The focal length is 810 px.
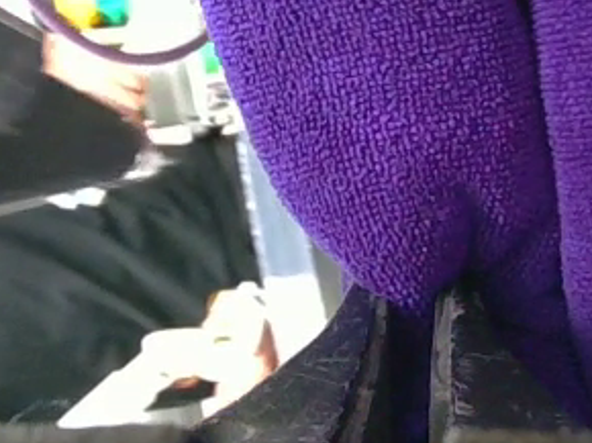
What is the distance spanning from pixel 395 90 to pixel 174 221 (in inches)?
44.78

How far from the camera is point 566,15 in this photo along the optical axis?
0.349 feet

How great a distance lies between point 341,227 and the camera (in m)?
0.127

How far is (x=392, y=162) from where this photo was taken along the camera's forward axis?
0.119 meters

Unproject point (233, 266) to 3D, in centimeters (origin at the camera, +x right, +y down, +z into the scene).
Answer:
(-8.8, 6.6, 123.5)

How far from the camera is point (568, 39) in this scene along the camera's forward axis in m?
0.107

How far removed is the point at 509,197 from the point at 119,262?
1144mm

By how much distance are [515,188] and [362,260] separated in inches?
1.04

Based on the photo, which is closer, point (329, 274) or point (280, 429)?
point (280, 429)

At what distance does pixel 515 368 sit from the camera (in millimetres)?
92

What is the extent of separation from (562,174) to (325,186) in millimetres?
36

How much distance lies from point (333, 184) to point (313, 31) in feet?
0.076

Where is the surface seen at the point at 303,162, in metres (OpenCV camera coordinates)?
(0.001, -0.009, 0.125)

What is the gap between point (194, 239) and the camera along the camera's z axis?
4.048 ft

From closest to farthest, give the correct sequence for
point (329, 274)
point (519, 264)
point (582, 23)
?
point (582, 23) → point (519, 264) → point (329, 274)

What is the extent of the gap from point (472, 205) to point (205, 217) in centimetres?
113.3

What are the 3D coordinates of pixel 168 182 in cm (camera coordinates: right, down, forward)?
(-18.4, -5.9, 124.9)

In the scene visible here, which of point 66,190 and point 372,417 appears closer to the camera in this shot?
point 372,417

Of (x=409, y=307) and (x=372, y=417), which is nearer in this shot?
(x=372, y=417)

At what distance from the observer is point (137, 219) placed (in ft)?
4.061

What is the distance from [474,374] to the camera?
0.091 metres

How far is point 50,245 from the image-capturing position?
4.053 feet

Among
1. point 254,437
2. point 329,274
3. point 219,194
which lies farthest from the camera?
point 219,194
